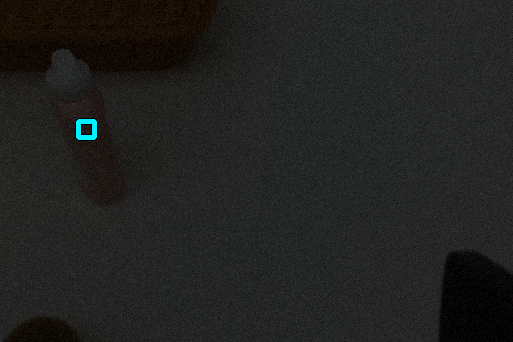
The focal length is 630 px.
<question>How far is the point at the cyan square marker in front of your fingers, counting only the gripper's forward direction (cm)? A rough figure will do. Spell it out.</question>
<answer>Twenty-seven centimetres.</answer>
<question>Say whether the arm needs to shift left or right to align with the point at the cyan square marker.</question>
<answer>Left.</answer>
